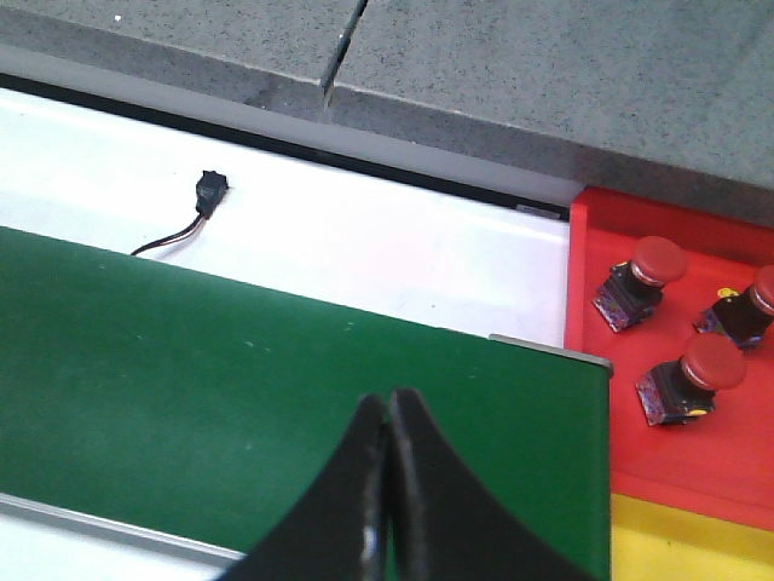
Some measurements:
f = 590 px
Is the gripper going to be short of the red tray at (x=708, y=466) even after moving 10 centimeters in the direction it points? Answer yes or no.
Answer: yes
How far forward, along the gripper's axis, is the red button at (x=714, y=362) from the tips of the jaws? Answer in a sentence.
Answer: Projected onto the approach axis, the distance from the fingertips to the red button at (x=714, y=362) comes to 22.3 centimeters.
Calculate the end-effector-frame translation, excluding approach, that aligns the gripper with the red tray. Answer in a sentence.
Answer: For a straight-on approach to the red tray, shift the end effector 21.8 centimeters to the right and 19.2 centimeters down.
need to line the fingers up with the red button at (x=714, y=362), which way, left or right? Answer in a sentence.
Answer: With respect to the fingers, the red button at (x=714, y=362) is located on the right.
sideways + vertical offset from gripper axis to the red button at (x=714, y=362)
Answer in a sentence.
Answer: In gripper coordinates, pointing the fingers straight at the red button at (x=714, y=362) calls for a shift of 20.1 centimeters to the right and 10.6 centimeters down.
